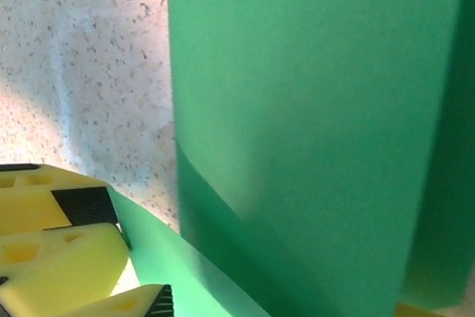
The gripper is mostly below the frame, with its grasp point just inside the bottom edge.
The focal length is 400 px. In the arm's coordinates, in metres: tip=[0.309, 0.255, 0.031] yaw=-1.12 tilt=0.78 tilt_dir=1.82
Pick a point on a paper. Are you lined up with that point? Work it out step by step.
Paper: at (317, 112)
Spot straight below the gripper: (304, 260)
Error right in the picture ~ 0.008 m
Error up in the picture ~ 0.045 m
Picture right, in the arm's axes = (cos(yaw), sin(yaw)) = (cos(-1.12), sin(-1.12)) = (0.436, -0.900)
Picture up, in the arm's axes = (-sin(yaw), cos(yaw)) = (0.900, 0.436)
Move = error right * picture right + error up * picture up = 0.008 * (0.436, -0.900) + 0.045 * (0.900, 0.436) = (0.044, 0.012) m
New position = tip + move = (0.309, 0.255) + (0.044, 0.012) = (0.353, 0.267) m
Length of the move = sqrt(0.044**2 + 0.012**2) = 0.046 m
Lined up (within 0.02 m)? 0.046 >= 0.02, so no
